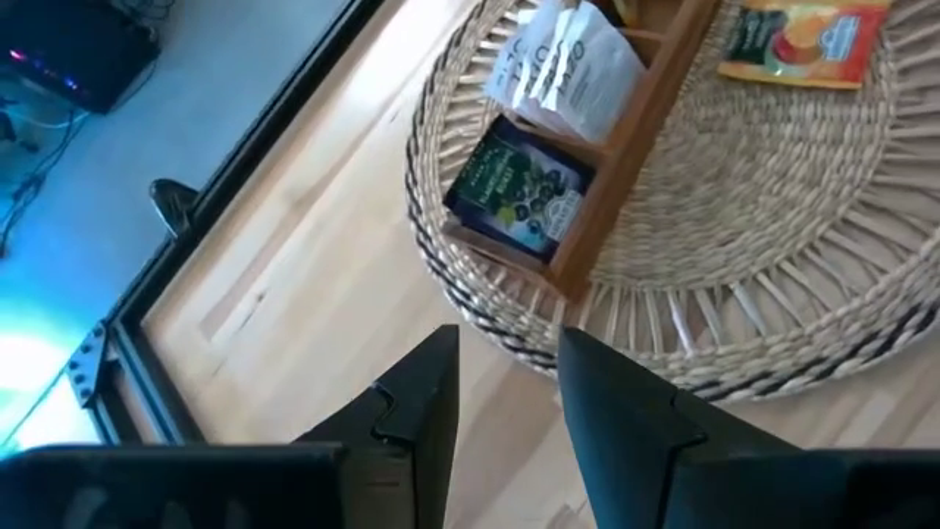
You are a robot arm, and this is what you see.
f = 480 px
| distance, fingertips to the wooden tray at pixel (619, 177) | 207 mm |
| the dark sachet at pixel (516, 190) along-axis offset from fingertips | 187 mm |
| up-down alignment to the dark sachet at pixel (516, 190), tool frame | 2 mm up |
